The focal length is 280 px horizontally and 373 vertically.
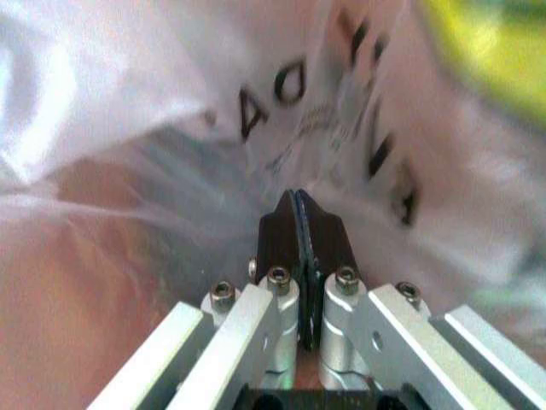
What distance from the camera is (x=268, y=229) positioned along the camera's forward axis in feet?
0.367
